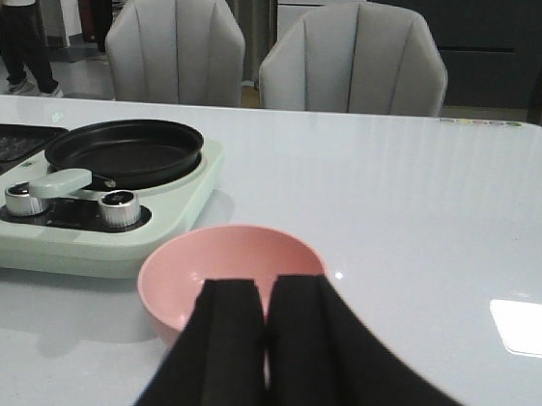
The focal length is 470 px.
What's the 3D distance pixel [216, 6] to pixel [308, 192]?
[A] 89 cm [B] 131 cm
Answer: [B] 131 cm
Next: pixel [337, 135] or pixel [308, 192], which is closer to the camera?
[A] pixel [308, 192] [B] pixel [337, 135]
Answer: [A] pixel [308, 192]
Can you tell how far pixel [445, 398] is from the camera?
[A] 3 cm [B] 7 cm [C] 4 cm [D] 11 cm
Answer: [B] 7 cm
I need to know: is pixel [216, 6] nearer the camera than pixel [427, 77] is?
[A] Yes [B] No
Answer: [B] No
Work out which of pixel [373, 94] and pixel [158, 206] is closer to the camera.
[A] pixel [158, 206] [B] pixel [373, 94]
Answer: [A] pixel [158, 206]
